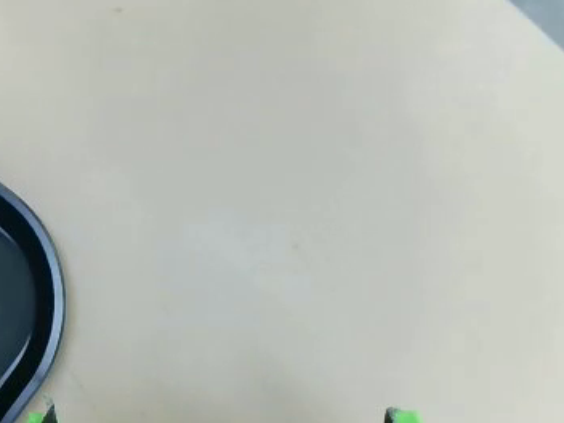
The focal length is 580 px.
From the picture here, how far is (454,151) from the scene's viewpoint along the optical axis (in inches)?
11.81

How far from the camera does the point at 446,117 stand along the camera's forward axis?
11.97 inches

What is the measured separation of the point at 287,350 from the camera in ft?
0.830

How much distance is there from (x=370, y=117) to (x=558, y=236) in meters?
0.127

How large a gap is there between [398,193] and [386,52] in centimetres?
7.9

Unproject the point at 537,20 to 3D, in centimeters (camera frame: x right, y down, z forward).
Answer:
(79.2, -59.4, 161.9)

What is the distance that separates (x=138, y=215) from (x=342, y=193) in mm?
96

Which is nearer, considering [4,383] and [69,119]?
[4,383]

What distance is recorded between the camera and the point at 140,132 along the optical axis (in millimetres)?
260

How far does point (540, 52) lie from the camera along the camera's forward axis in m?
0.338

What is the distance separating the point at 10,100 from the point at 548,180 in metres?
0.288

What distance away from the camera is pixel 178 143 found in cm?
26.4

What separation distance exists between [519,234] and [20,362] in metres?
0.256

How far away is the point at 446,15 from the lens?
1.061 ft

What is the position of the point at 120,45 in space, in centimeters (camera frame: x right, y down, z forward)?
(-7.6, -8.2, 26.9)

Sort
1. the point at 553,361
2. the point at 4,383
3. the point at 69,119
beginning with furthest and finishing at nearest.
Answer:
the point at 553,361, the point at 69,119, the point at 4,383

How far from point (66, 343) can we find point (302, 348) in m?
0.103

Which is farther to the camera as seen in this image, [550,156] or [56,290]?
[550,156]

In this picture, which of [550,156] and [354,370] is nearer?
[354,370]

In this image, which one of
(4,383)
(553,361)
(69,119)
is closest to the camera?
(4,383)

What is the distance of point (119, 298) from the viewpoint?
0.789 feet

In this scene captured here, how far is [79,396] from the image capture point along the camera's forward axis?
0.742 ft

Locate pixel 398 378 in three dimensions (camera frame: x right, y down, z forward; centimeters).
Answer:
(5.6, 7.7, 26.3)
